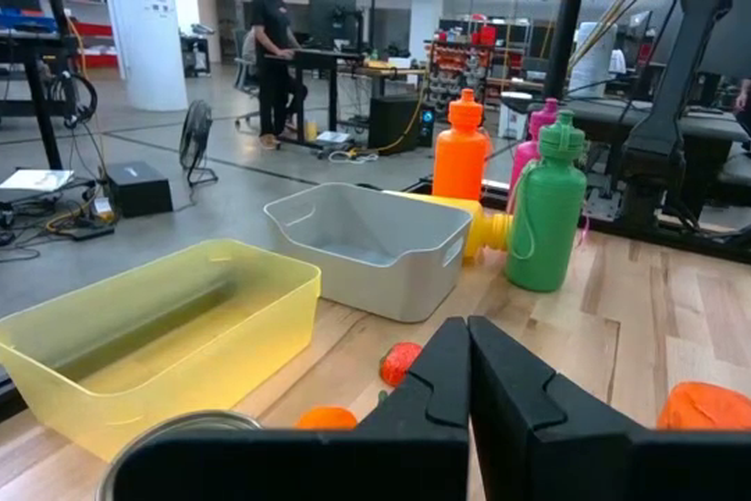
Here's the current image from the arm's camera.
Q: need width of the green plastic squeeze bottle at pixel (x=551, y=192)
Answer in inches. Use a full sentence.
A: The green plastic squeeze bottle at pixel (x=551, y=192) measures 2.8 inches across.
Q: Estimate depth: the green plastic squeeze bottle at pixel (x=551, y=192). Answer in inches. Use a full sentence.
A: The distance from the camera to the green plastic squeeze bottle at pixel (x=551, y=192) is 18.4 inches.
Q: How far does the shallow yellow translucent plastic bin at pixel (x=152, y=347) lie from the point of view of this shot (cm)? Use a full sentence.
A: Looking through the camera, the shallow yellow translucent plastic bin at pixel (x=152, y=347) is about 36.2 centimeters away.
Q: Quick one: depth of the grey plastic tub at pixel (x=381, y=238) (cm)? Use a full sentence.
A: From the lens, the grey plastic tub at pixel (x=381, y=238) is about 55.6 centimeters away.
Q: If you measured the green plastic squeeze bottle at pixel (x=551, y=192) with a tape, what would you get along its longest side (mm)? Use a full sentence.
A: Measured end to end, the green plastic squeeze bottle at pixel (x=551, y=192) is approximately 195 millimeters.
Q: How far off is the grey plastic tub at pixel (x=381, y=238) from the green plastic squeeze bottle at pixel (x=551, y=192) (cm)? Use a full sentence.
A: Taking depth into account, the green plastic squeeze bottle at pixel (x=551, y=192) and the grey plastic tub at pixel (x=381, y=238) are 21.0 centimeters apart.
